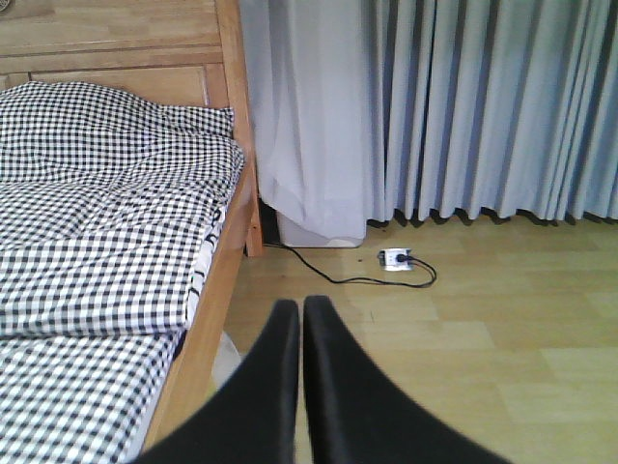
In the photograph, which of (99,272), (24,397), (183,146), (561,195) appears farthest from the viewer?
(561,195)

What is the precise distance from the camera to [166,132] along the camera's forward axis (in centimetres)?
147.8

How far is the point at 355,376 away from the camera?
0.08 metres

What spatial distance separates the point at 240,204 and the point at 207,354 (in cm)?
55.6

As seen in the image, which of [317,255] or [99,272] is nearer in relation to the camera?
[99,272]

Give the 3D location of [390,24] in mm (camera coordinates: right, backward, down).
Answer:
(319, -1677, -652)

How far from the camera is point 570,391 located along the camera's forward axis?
1.25 meters

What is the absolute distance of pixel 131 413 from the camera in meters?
0.68

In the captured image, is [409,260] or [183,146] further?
[409,260]

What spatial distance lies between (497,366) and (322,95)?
101.1cm

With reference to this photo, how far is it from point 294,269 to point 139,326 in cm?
102.7

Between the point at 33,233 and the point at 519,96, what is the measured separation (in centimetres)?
163.8

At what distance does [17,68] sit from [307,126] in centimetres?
95.2

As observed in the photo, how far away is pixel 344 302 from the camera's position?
5.266ft

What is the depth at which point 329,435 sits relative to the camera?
68 millimetres

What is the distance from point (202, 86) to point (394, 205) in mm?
909

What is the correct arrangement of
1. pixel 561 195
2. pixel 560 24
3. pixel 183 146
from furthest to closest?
pixel 561 195 > pixel 560 24 > pixel 183 146

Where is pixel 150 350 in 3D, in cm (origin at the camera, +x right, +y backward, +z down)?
(-23.9, -77.5, 22.2)

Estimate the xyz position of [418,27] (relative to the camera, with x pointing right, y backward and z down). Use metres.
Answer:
(0.416, -1.679, -0.642)

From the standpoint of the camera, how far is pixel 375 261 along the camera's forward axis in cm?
180.7

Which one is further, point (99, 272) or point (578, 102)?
point (578, 102)

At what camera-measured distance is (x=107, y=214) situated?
994 mm

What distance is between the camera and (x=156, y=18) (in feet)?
4.87
